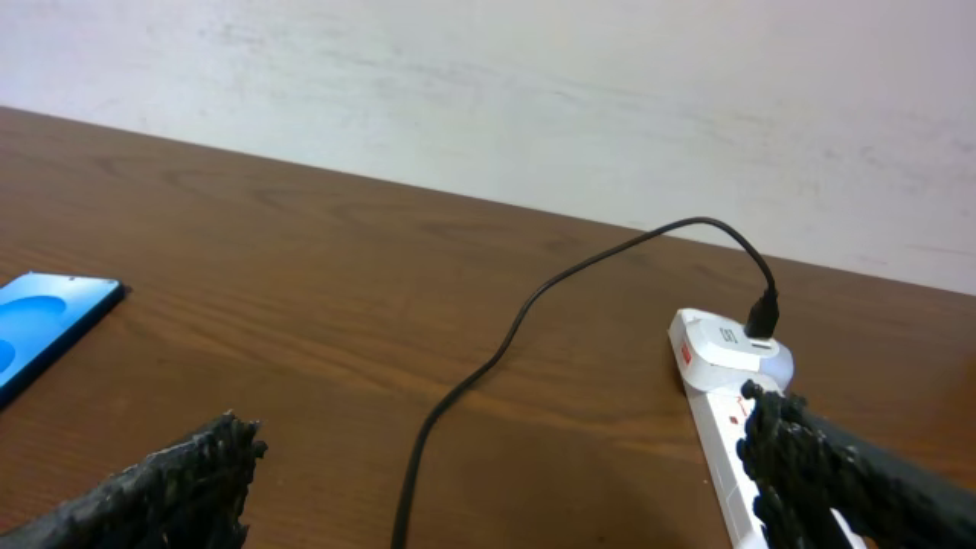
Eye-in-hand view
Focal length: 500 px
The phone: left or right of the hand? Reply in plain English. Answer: The side of the gripper that the phone is on is the left.
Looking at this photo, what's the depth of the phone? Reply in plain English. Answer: The estimated depth of the phone from the camera is 13.4 in.
